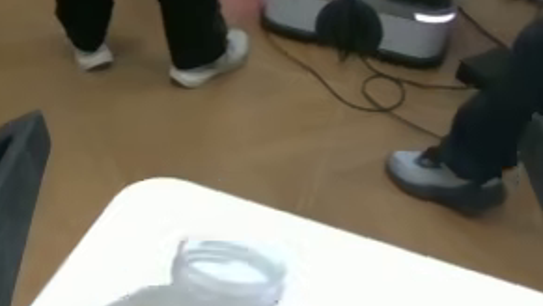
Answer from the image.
Quick one: depth of point (415, 56) in meters?
1.81 m

Which of point (282, 10) or point (501, 187) is the shorter distance from the camera?
point (501, 187)

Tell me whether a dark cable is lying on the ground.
Yes, a dark cable is lying on the ground.

quick check: point (116, 49) or the spot at (219, 297) closer to cam?
the spot at (219, 297)

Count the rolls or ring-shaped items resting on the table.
There is one ring-shaped item on the table.

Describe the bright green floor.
The floor is brown, not green.

